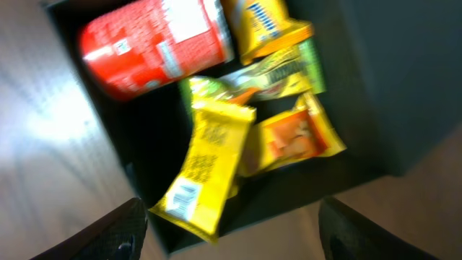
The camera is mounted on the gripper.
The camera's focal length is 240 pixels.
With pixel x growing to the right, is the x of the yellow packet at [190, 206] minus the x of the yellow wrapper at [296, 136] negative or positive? negative
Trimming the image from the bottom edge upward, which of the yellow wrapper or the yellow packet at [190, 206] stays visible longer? the yellow wrapper
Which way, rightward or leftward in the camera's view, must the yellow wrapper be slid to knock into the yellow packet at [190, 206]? leftward
